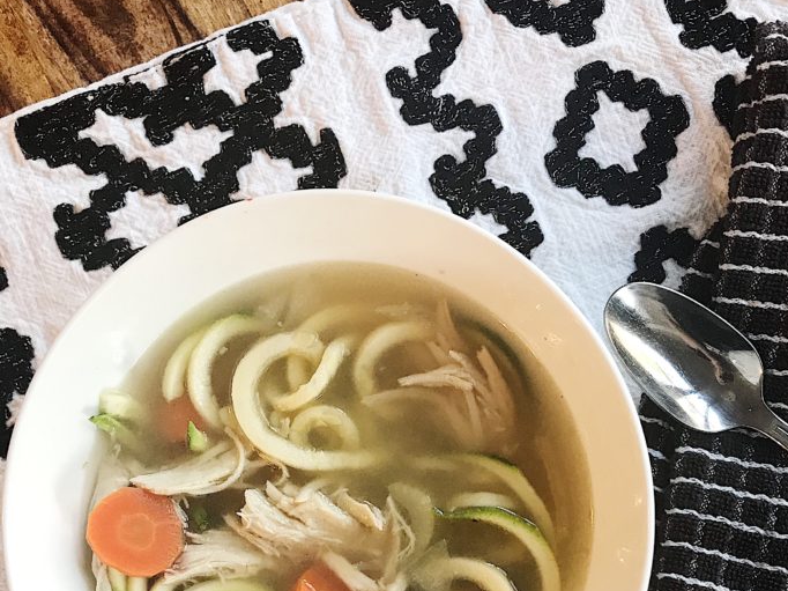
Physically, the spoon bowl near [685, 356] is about 59 mm in length.
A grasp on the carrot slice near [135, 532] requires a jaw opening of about 29 mm.
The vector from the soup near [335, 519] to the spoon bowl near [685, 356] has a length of 121 mm.
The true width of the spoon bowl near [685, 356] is 34 mm.
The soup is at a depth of 461 mm.
